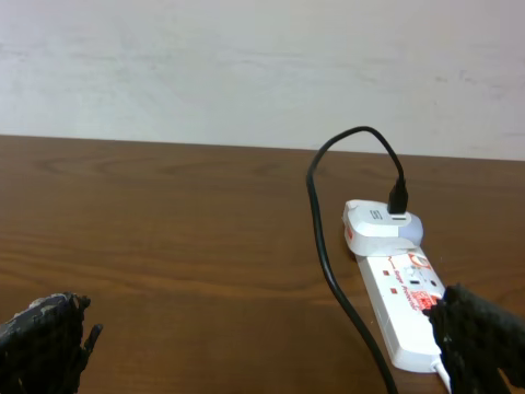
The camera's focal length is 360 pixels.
Q: Would the gripper still be short of the white adaptor at [382, 234] after advancing 430 mm in the direction it points?
A: nope
Q: What's the left-right separation from the fingertips to the white adaptor at [382, 234]?
A: 121 mm to the right
